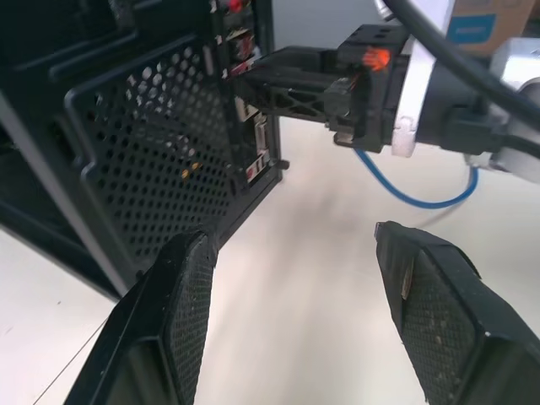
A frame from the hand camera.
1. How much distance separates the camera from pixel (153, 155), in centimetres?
Pixel (153, 155) sits about 20.1 centimetres away.
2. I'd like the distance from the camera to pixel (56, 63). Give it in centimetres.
It's roughly 13.7 centimetres from the lens.
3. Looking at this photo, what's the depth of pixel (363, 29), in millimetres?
The depth is 167 millimetres.
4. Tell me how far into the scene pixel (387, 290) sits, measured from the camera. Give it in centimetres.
I'd estimate 9.3 centimetres.
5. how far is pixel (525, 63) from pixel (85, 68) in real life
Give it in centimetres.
About 19.0 centimetres, straight-line.
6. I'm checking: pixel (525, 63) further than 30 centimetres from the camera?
no
